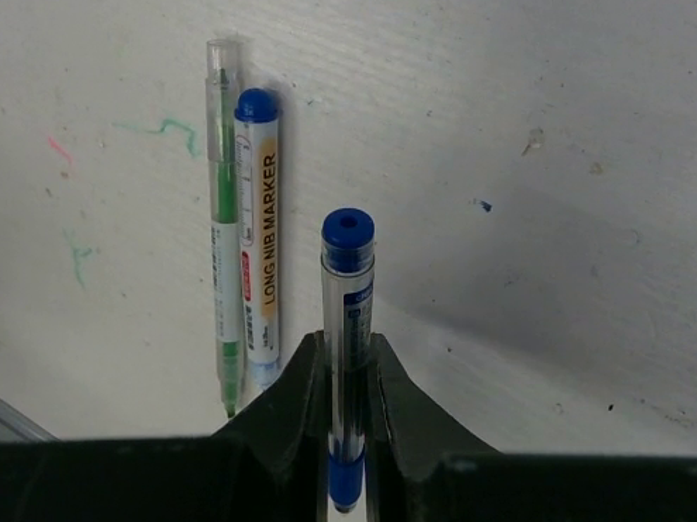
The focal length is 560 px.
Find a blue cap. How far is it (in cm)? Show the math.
Position in the image: (258, 107)
Opposite edges: (237, 106), (276, 106)
Span in the image = 276 - 237 = 39 px
Actual span ~ 1.0 cm
Distance from the camera = focal length * actual span / span in the image = 560 * 1.0 / 39 = 14.4 cm
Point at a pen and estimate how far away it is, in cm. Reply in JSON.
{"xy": [223, 54], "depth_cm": 14.6}
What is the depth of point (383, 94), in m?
0.138
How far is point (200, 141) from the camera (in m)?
0.170
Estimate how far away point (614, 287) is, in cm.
13.4
